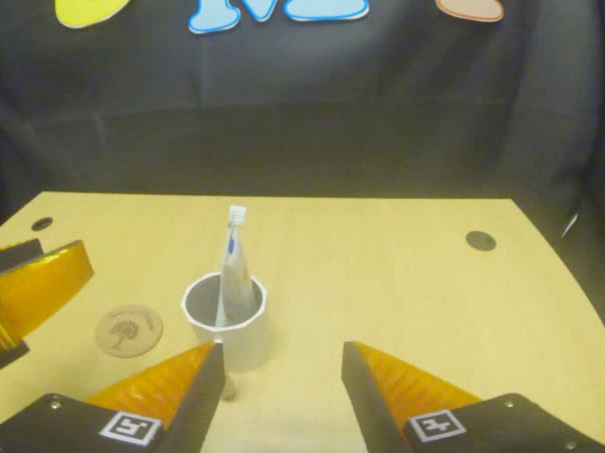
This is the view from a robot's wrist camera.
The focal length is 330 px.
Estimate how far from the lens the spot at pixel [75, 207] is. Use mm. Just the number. 582
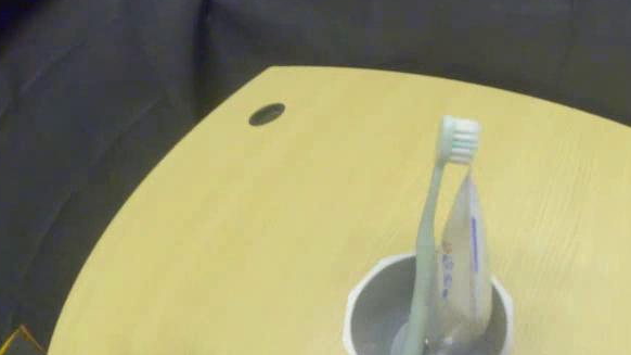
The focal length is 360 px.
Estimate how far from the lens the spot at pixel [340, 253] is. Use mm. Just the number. 289
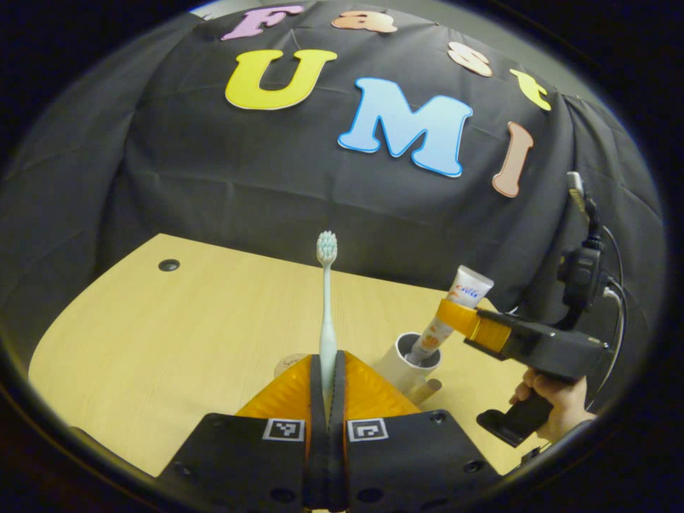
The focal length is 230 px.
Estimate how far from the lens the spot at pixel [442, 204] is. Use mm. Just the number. 723
